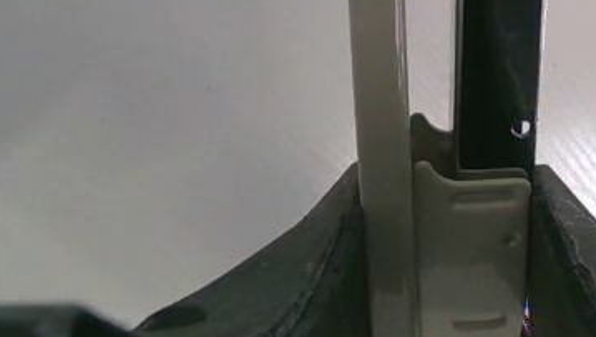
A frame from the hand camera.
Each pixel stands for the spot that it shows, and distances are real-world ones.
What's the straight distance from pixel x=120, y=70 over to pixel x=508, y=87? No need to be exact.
10 cm
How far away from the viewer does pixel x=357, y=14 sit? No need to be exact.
10 cm
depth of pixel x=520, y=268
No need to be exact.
13 cm
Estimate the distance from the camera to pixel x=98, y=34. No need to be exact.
18 cm
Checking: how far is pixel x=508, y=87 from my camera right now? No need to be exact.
11 cm
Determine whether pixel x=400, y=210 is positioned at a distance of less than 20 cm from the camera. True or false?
true
